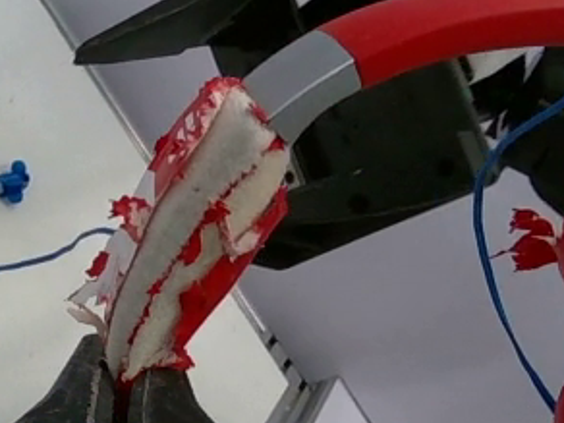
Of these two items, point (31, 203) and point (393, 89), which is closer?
point (393, 89)

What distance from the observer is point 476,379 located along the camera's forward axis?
0.80 metres

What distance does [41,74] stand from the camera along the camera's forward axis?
0.66m

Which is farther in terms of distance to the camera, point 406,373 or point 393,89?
point 406,373

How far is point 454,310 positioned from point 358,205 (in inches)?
20.49

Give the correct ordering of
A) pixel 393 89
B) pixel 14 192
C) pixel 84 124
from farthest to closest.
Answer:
pixel 84 124 > pixel 14 192 > pixel 393 89

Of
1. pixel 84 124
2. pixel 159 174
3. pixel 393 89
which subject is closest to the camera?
pixel 159 174

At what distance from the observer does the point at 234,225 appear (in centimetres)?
11.4

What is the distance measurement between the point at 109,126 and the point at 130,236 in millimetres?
620

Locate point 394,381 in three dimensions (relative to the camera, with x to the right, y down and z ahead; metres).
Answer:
(0.118, 0.182, 0.824)

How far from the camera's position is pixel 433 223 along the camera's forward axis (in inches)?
29.85

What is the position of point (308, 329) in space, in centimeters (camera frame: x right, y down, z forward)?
(2.7, 12.8, 82.9)

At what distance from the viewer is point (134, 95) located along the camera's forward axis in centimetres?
78.5

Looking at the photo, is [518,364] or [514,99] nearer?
[514,99]

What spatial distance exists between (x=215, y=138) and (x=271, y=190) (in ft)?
0.04

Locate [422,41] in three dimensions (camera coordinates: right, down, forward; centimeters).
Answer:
(1.9, -2.4, 11.3)

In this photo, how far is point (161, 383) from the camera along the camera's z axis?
111 millimetres

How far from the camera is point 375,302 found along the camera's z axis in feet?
2.63

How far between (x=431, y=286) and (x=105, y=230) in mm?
335

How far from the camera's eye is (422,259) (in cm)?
77.2

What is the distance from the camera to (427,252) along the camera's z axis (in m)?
0.77

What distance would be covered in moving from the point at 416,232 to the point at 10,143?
0.40 meters

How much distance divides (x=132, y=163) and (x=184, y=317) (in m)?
0.62
